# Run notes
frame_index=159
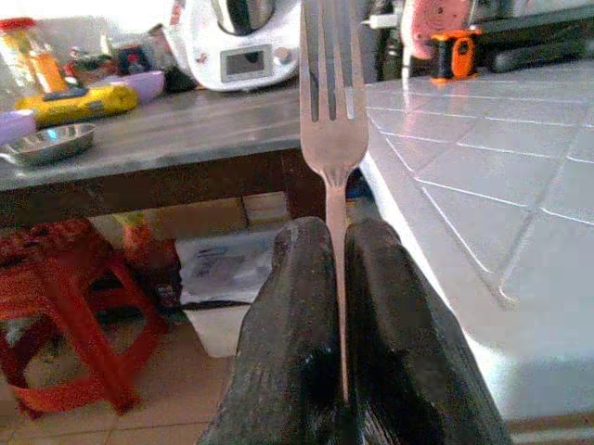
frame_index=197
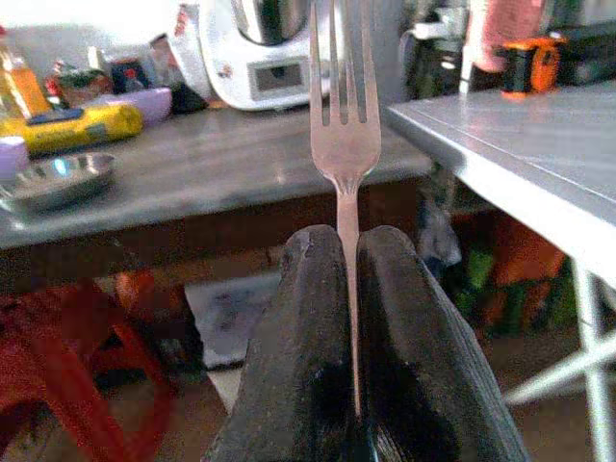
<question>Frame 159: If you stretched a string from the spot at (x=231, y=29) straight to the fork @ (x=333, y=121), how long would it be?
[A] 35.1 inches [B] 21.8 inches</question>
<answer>[A] 35.1 inches</answer>
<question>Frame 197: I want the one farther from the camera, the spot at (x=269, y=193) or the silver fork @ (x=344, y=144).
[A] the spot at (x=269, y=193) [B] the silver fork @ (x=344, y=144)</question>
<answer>[A] the spot at (x=269, y=193)</answer>
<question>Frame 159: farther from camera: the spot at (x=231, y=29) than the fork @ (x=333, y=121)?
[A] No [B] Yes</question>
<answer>[B] Yes</answer>
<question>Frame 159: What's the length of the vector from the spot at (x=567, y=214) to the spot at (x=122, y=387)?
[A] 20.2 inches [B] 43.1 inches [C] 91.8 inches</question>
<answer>[B] 43.1 inches</answer>
